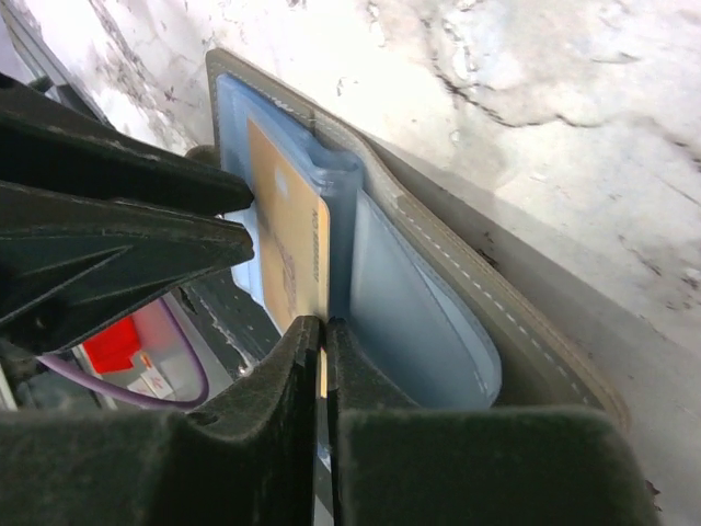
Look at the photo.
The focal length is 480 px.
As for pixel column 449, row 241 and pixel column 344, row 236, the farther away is pixel column 344, row 236.
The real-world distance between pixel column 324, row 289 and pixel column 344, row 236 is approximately 1.8 cm.
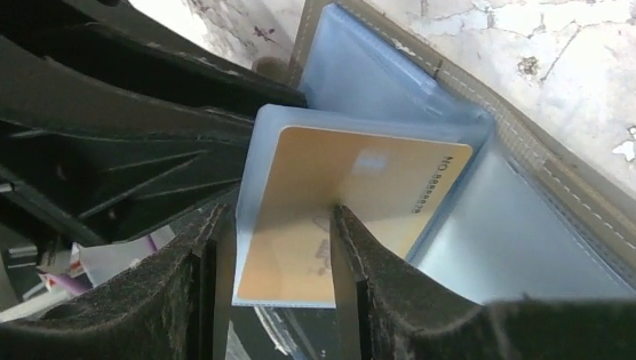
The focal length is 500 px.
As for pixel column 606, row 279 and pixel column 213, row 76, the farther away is pixel column 213, row 76.
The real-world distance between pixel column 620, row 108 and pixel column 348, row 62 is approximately 8.2 cm.
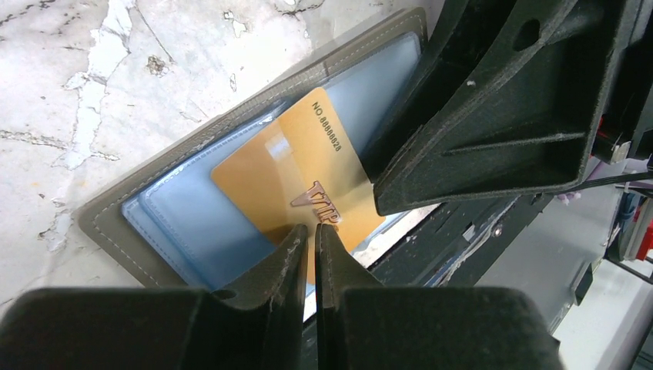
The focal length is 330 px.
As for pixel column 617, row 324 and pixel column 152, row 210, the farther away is pixel column 617, row 324.
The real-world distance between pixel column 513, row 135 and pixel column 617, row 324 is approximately 282.4 cm.
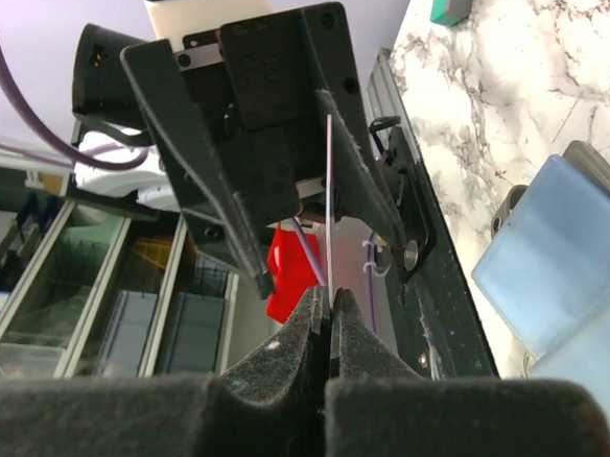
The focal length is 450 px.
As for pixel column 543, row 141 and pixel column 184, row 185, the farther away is pixel column 543, row 141.
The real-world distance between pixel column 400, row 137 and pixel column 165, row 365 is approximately 193.0 cm.
